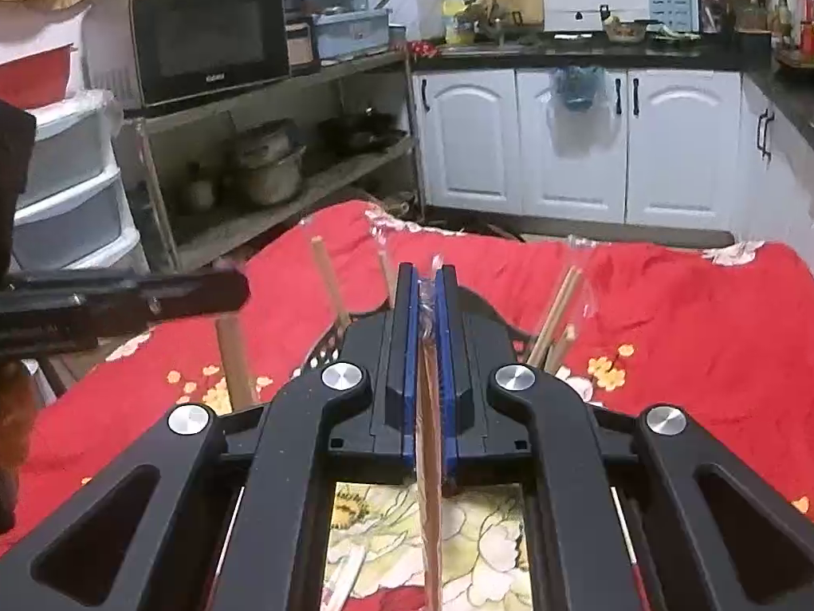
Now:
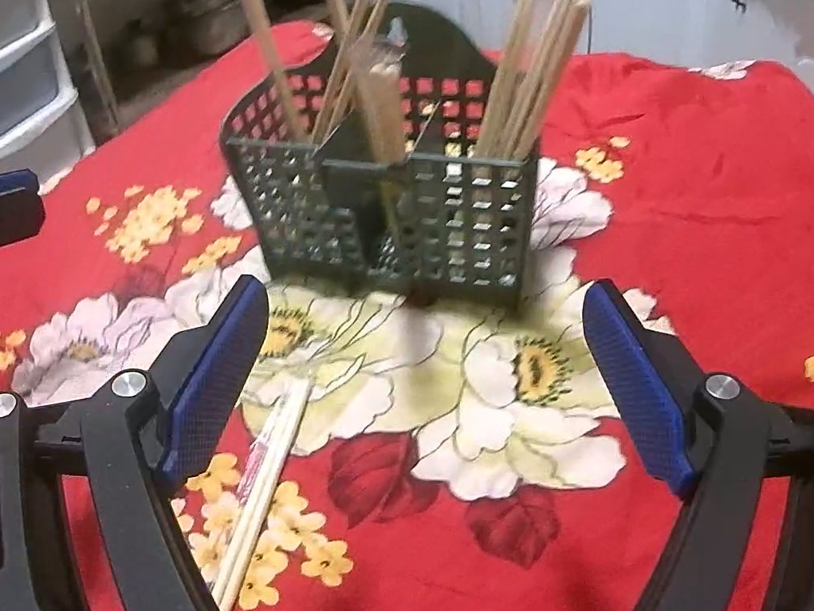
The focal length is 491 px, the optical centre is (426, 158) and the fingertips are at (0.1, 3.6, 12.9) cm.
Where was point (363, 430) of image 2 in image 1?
[403, 583]
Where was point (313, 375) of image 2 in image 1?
[368, 543]
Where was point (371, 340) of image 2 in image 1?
[412, 521]
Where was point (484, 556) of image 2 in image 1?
out of view
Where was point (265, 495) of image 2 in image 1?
out of view
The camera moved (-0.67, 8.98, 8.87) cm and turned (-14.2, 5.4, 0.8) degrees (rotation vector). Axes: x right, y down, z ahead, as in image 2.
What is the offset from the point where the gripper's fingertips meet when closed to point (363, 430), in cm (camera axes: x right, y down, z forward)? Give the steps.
In image 1: (403, 583)
Lens distortion: too large to triangulate
Depth ≈ 21.5 cm
Right of the camera ≈ -3.1 cm
Down from the camera ≈ 13.4 cm
Offset = (right, down, depth) - fingertips = (-3.1, 13.4, 21.5) - (0.1, 3.6, 12.9) = (-3.2, 9.8, 8.6) cm
Between the fingers? no
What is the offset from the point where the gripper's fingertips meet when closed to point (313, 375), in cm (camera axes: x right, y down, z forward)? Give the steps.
In image 1: (368, 543)
Lens distortion: too large to triangulate
Depth ≈ 24.4 cm
Right of the camera ≈ -6.1 cm
Down from the camera ≈ 11.8 cm
Offset = (right, down, depth) - fingertips = (-6.1, 11.8, 24.4) - (0.1, 3.6, 12.9) = (-6.2, 8.2, 11.5) cm
Between the fingers? no
